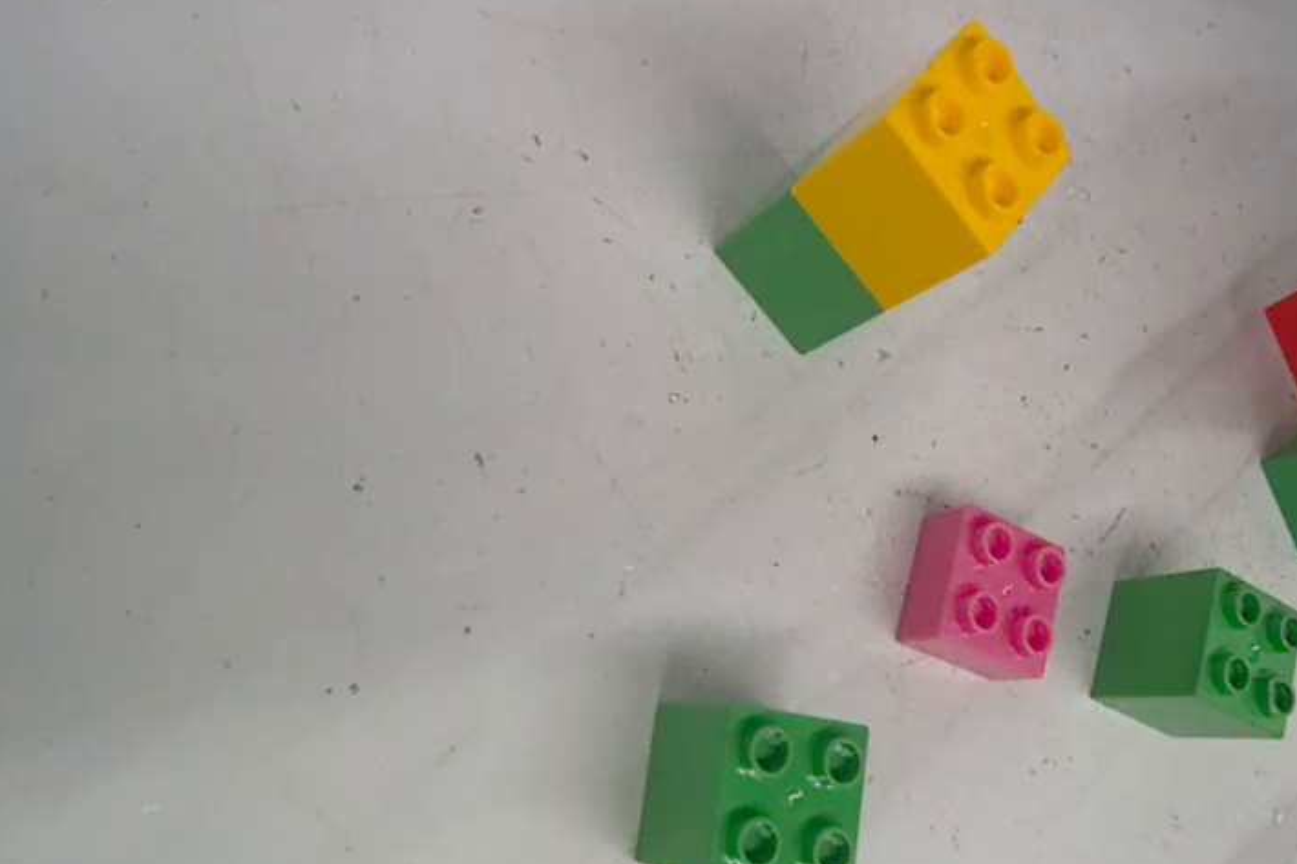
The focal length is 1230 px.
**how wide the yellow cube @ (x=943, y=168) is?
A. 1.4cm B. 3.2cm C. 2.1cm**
B

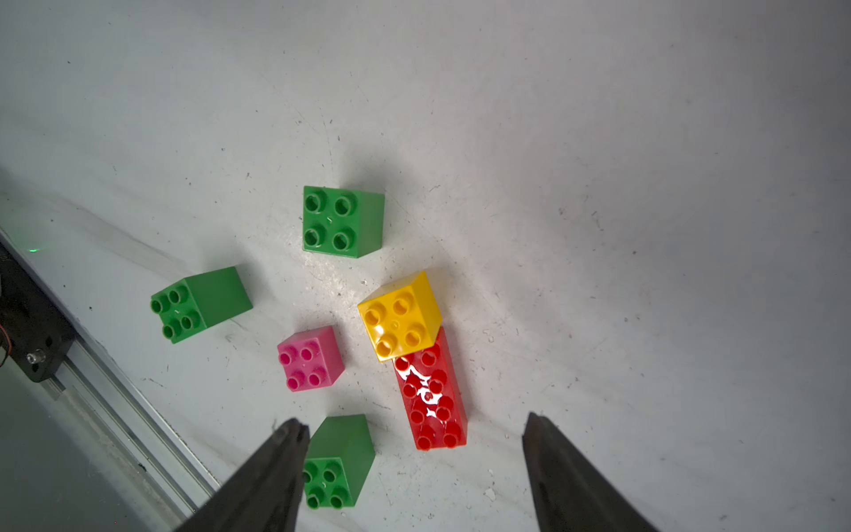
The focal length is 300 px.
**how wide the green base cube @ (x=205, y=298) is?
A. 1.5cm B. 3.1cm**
B

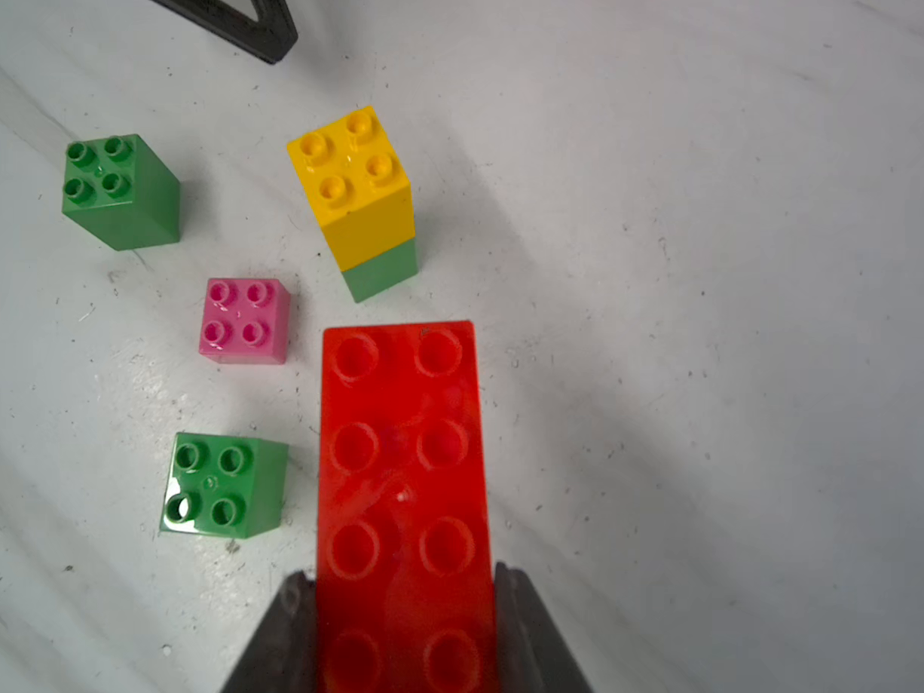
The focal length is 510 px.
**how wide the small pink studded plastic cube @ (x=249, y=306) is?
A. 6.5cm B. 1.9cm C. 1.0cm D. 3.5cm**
D

